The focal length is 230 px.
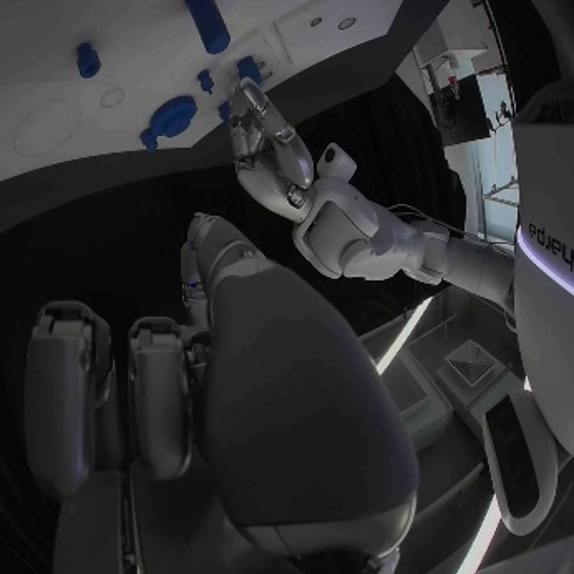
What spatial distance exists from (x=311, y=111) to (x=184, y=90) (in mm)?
516

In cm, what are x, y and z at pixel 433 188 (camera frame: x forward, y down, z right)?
(140.1, -56.4, 107.2)

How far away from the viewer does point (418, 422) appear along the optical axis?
1976mm

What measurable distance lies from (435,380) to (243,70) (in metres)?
2.93

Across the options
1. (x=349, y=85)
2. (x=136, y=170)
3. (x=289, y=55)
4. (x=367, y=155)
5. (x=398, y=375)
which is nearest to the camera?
(x=289, y=55)

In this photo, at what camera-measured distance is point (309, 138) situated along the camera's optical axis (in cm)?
101.5

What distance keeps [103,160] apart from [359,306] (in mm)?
1341

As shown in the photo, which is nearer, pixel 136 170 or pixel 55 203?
pixel 55 203

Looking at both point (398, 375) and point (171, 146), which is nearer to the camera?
point (171, 146)

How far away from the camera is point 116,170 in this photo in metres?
0.26

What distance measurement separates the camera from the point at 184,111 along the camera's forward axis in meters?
0.22

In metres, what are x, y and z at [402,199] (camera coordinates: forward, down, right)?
(1.292, -0.433, 0.732)

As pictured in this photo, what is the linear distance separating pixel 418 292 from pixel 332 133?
1029 mm

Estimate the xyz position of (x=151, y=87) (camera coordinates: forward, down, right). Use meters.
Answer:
(0.157, -0.161, -0.122)

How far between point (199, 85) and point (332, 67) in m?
0.26

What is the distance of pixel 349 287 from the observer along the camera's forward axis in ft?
4.24

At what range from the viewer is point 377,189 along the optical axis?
4.005 feet

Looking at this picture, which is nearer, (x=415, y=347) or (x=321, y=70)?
(x=321, y=70)

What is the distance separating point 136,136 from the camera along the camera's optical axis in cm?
22.0

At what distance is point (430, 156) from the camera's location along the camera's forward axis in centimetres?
135.5

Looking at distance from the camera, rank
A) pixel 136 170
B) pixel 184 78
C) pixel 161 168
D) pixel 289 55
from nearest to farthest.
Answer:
pixel 184 78 → pixel 289 55 → pixel 136 170 → pixel 161 168

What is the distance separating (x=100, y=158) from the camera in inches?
7.90

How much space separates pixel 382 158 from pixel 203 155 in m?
1.11
